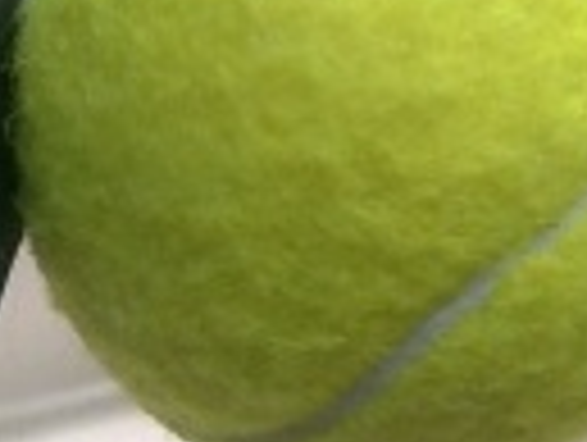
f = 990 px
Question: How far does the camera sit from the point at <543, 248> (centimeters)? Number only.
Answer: 7.8

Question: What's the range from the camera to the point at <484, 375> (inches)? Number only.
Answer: 3.2

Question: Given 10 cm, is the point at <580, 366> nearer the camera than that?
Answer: yes

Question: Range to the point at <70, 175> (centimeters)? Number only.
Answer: 9.0

